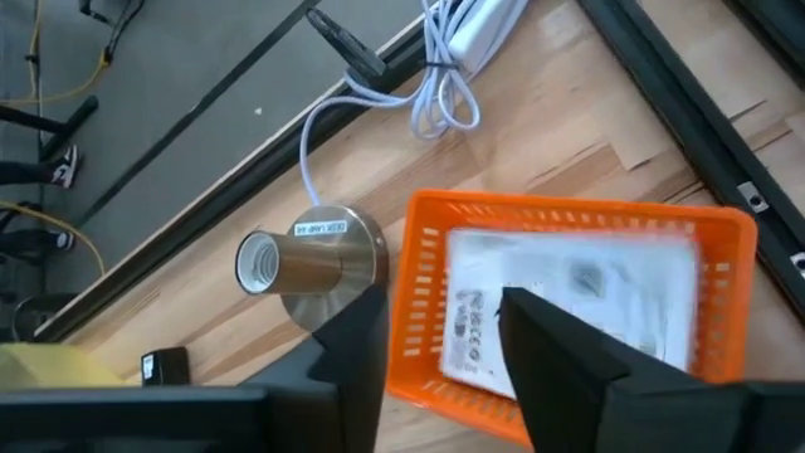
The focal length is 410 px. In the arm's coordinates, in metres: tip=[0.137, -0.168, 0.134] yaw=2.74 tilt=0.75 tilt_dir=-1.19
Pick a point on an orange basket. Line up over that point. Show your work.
Orange basket: pixel (722, 272)
Going straight down, the gripper lands at: (561, 295)
Gap right in the picture ≈ 0.069 m
Gap up in the picture ≈ 0.010 m
Picture right, in the arm's axes = (cos(yaw), sin(yaw)) = (cos(2.74), sin(2.74)) = (-0.920, 0.391)
Picture up, in the arm's axes = (-sin(yaw), cos(yaw)) = (-0.391, -0.920)
Move = gap right · picture right + gap up · picture up = 0.069 · (-0.920, 0.391) + 0.010 · (-0.391, -0.920) = (-0.067, 0.018) m
New position = tip + move = (0.137, -0.168) + (-0.067, 0.018) = (0.070, -0.150) m
Distance to move = √((-0.067)² + 0.018²) = 0.069 m
Lined up before moving (within 0.02 m)? 0.069 ≥ 0.02, so no
